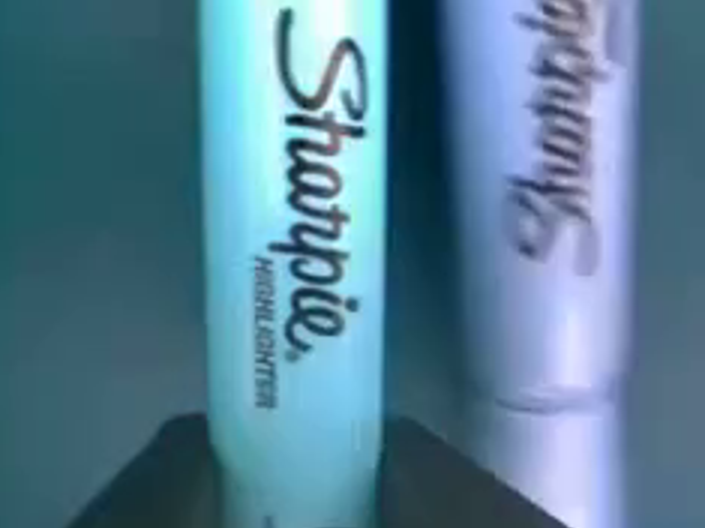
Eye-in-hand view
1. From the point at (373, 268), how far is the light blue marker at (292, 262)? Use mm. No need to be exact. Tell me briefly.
Straight line: 8mm.
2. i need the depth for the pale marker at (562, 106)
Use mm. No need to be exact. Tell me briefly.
Close to 99mm.
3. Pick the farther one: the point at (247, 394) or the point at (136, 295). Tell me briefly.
The point at (136, 295) is deeper.
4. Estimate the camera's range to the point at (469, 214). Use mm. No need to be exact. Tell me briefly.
Around 108mm.
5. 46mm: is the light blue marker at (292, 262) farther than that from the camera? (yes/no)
Yes.
